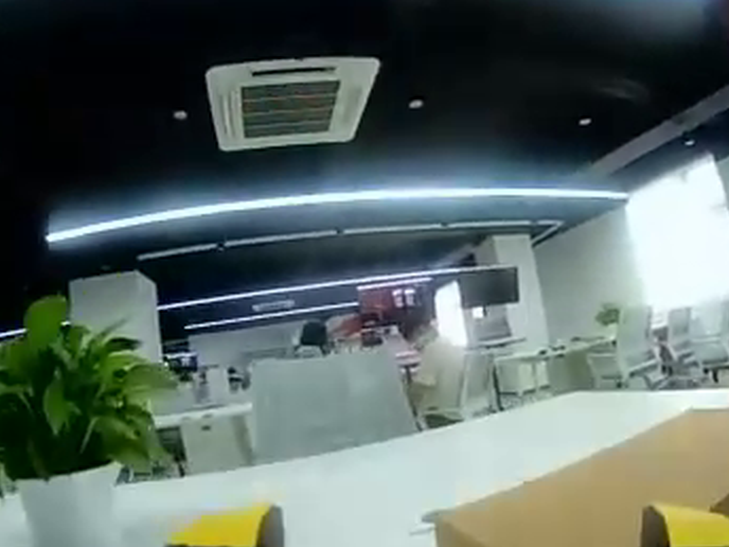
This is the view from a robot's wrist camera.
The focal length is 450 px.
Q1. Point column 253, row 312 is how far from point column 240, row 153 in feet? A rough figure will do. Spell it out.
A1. nine feet

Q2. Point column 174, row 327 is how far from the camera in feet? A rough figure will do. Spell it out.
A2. eighteen feet

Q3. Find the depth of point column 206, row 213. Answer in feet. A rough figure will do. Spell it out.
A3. thirteen feet

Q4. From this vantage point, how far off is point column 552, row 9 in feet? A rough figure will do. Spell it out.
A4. seven feet

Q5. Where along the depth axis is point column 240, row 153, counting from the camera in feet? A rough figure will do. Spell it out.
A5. eleven feet

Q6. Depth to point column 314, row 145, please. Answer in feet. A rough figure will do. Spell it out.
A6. eleven feet

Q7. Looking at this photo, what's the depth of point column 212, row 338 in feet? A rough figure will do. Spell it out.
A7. eighteen feet

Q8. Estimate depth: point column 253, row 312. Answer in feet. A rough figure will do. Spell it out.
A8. eighteen feet

